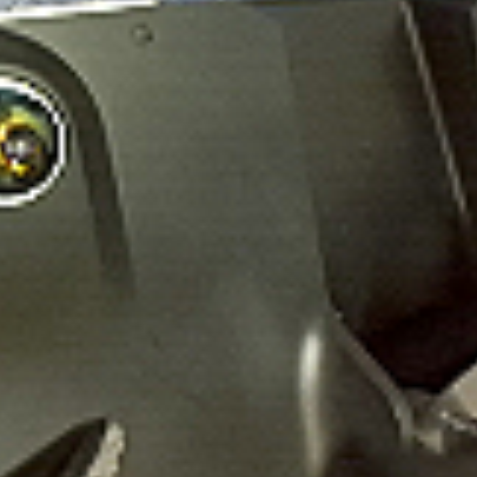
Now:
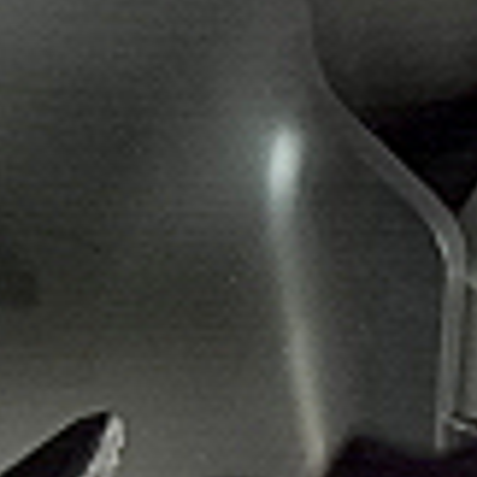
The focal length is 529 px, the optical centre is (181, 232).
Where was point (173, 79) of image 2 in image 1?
[253, 317]
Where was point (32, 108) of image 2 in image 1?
[187, 335]
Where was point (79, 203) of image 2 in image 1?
[204, 382]
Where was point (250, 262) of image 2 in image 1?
[290, 416]
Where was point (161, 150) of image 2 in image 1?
[245, 353]
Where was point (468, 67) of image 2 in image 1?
[431, 286]
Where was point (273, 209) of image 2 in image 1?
[304, 386]
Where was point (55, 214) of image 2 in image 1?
[193, 388]
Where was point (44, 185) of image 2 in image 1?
[189, 373]
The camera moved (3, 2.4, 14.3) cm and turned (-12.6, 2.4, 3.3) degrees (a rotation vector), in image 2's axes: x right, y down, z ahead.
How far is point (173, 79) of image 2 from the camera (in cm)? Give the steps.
In image 1: (253, 317)
Lens distortion: small
Corrected for the turn = (253, 317) rotated by (12.6, -2.4, -3.3) degrees = (231, 196)
Parallax in y = 196 - 79 = 117 px
Pixels from centre = 196 - 232 = -36 px
Depth = (focal length × move down - pixels from centre × move ahead) / parallax = (529 × 2.4 - (-36) × 14.3) / 117 = (1269.6 - (-514.8)) / 117 = 1784.4 / 117 = 15.3 cm
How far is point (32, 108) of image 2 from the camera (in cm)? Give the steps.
In image 1: (187, 335)
Lens distortion: small
Corrected for the turn = (187, 335) rotated by (12.6, -2.4, -3.3) degrees = (167, 218)
Parallax in x = 167 - 32 = 135 px
Pixels from centre = 167 - 181 = -14 px
Depth = (focal length × move right - pixels from centre × move ahead) / parallax = (529 × 3 - (-14) × 14.3) / 135 = (1587 - (-200.2)) / 135 = 1787.2 / 135 = 13.2 cm
